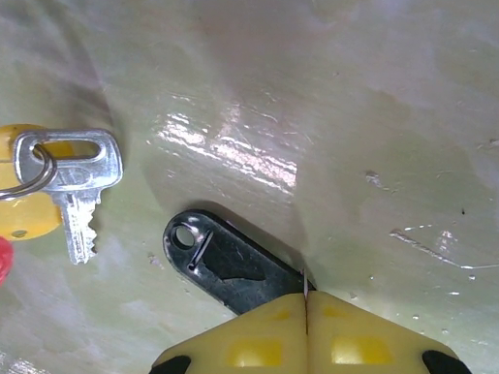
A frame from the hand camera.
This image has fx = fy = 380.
Does the gripper's pointing line pass within 4 cm of the black-headed key?
yes

If the robot's other arm moved the yellow-headed key at [68, 169] into line with this gripper, toward which side of the image would it move it?
right

With the black-headed key at [220, 256] as the fixed target, is the yellow-headed key at [68, 169] moved down or up in the image?
down

